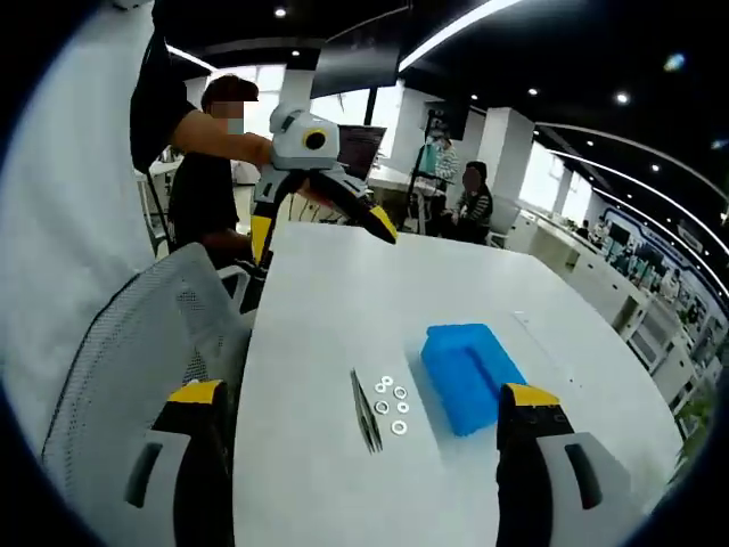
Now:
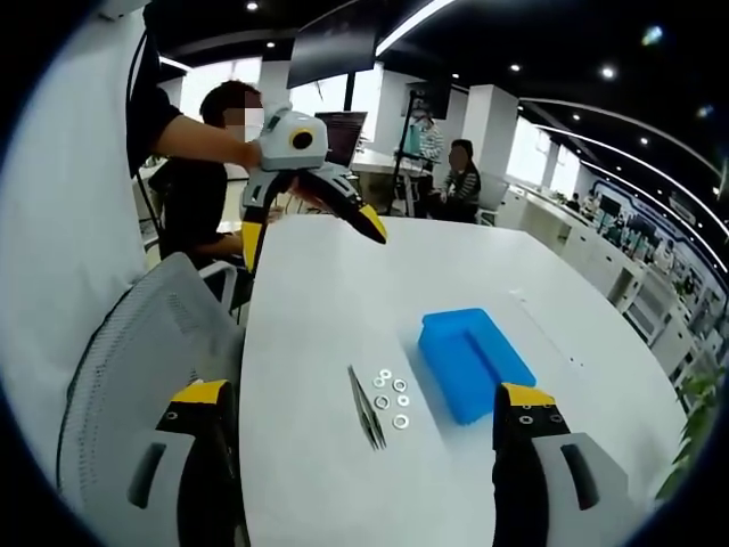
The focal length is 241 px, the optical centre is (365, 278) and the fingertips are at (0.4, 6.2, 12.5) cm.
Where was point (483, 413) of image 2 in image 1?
[481, 425]
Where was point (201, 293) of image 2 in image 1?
[210, 283]
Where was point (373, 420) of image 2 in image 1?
[372, 424]
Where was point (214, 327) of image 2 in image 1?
[222, 322]
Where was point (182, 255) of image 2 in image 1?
[197, 246]
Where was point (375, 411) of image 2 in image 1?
[374, 416]
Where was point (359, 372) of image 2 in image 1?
[361, 376]
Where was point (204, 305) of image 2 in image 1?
[213, 297]
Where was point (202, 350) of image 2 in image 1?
[207, 345]
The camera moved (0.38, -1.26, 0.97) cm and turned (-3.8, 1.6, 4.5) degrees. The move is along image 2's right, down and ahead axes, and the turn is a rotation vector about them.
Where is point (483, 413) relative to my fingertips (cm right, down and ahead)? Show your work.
Match in image 1: (481, 425)
Lens distortion: too large to triangulate
Depth ≈ 21.7 cm
Right of the camera ≈ 13.3 cm
Down from the camera ≈ 15.2 cm
From the fingertips = (right, down, depth) − fingertips = (13.3, 15.2, 21.7) − (0.4, 6.2, 12.5) = (12.9, 9.0, 9.2) cm
Would the fingertips close on that exact spot? no
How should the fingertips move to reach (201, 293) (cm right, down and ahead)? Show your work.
Match in image 1: (210, 283)
Lens distortion: too large to triangulate
Depth ≈ 25.9 cm
Right of the camera ≈ -21.4 cm
Down from the camera ≈ 2.0 cm
From the fingertips = (right, down, depth) − fingertips = (-21.4, 2.0, 25.9) − (0.4, 6.2, 12.5) = (-21.8, -4.2, 13.4) cm
Would the fingertips close on that exact spot? no
